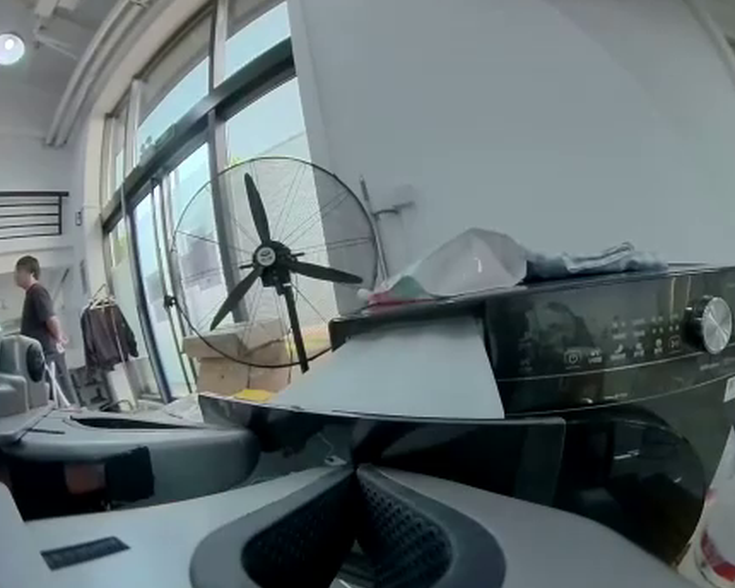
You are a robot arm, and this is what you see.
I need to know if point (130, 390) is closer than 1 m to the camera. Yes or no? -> No
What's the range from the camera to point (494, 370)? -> Approximately 0.252 m.
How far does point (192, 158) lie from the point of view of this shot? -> Looks like 1.825 m.
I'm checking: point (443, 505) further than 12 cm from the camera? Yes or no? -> No
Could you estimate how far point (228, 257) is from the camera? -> About 1.669 m from the camera.
